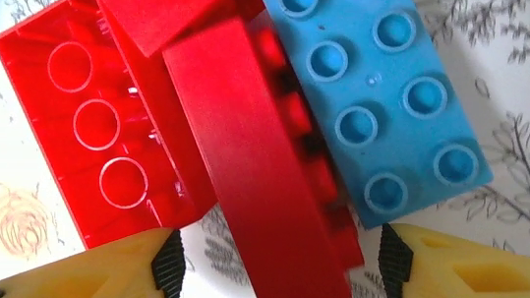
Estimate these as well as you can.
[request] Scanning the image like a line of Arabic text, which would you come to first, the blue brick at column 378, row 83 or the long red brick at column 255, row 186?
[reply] The blue brick
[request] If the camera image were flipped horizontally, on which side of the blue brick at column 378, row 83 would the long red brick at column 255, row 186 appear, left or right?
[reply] Right
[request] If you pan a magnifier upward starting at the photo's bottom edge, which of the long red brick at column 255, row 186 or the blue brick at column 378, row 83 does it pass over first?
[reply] The long red brick
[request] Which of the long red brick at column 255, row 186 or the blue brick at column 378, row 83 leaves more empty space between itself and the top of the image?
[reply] The long red brick
